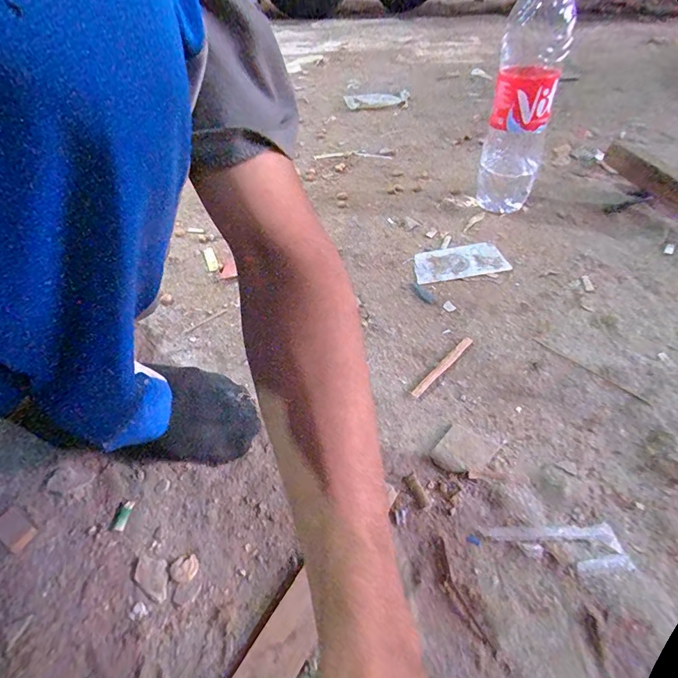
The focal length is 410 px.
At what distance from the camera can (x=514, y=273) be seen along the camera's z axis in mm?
599

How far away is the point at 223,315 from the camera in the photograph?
55.3 centimetres

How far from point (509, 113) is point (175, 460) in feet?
2.186

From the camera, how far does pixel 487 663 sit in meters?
0.298

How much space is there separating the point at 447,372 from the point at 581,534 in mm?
195

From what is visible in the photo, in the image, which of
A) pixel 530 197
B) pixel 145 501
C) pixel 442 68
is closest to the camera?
pixel 145 501

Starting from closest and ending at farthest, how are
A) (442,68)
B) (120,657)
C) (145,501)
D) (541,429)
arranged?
1. (120,657)
2. (145,501)
3. (541,429)
4. (442,68)

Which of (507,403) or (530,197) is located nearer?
(507,403)

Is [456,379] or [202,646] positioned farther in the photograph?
[456,379]

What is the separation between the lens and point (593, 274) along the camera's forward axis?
23.64 inches

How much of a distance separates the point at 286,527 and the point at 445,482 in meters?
0.152

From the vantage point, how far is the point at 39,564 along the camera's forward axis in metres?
0.349

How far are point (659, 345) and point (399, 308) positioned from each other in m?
0.320

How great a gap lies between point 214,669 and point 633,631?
30.9 centimetres

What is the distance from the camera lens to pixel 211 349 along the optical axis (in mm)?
512

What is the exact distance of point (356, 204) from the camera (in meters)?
0.773

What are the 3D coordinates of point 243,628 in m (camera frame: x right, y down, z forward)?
(-0.073, 0.221, 0.314)

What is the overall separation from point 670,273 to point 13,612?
2.812 feet

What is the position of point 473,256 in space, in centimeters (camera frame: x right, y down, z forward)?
(20.6, -12.7, 63.0)

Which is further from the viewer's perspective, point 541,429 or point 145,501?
point 541,429

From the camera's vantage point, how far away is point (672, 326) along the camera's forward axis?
0.532 m

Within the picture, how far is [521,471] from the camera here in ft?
1.295

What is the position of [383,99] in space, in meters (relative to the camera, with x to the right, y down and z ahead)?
(0.119, -0.641, 1.091)
